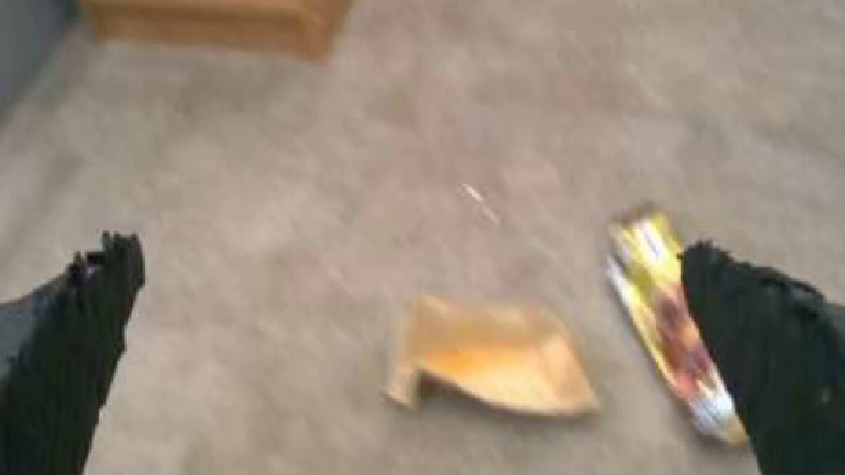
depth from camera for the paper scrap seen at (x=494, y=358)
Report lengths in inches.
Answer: The depth is 22.7in.
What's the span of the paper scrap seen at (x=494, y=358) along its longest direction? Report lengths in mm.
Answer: Around 162mm, longest side.
